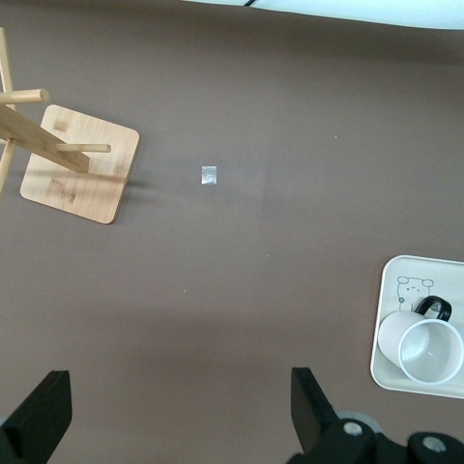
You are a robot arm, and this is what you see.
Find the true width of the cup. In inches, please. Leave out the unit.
4.0
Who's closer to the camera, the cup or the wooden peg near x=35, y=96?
wooden peg
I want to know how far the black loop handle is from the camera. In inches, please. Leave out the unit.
21.9
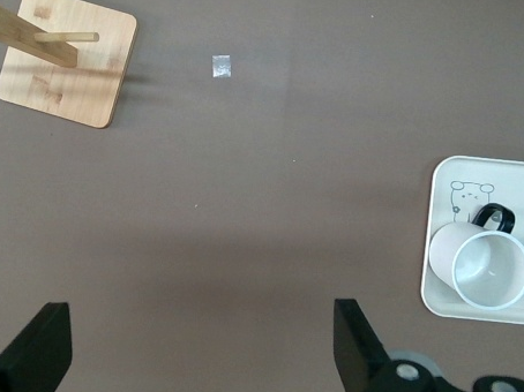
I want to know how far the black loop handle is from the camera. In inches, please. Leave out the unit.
21.8
